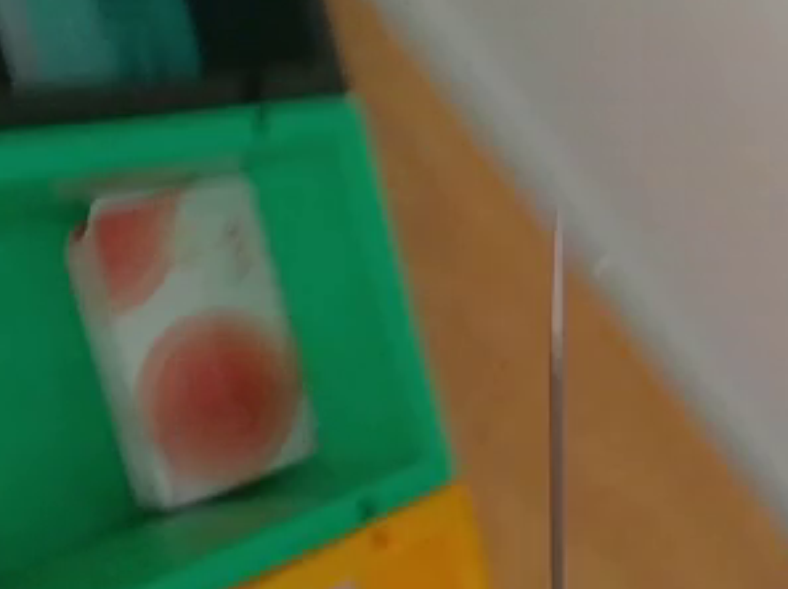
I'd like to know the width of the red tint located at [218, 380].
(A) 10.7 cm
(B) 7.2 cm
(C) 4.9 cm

C

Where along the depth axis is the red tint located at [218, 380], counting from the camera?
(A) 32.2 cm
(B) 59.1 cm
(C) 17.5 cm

A

